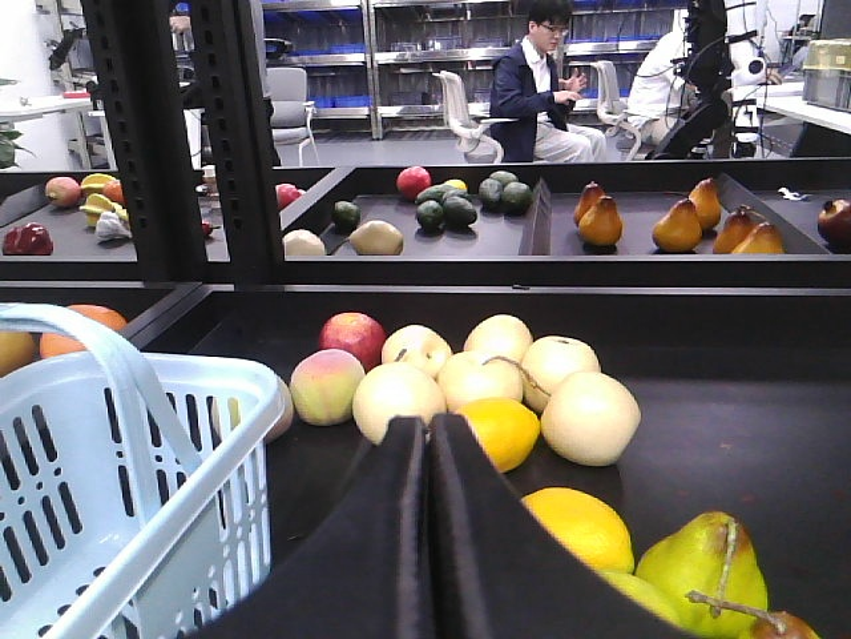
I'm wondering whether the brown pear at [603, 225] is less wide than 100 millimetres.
yes
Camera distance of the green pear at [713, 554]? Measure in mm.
386 millimetres
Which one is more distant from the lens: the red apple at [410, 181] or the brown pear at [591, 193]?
the red apple
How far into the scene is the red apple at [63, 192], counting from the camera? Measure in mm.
1615 millimetres
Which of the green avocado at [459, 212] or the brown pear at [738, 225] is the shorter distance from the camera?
the brown pear
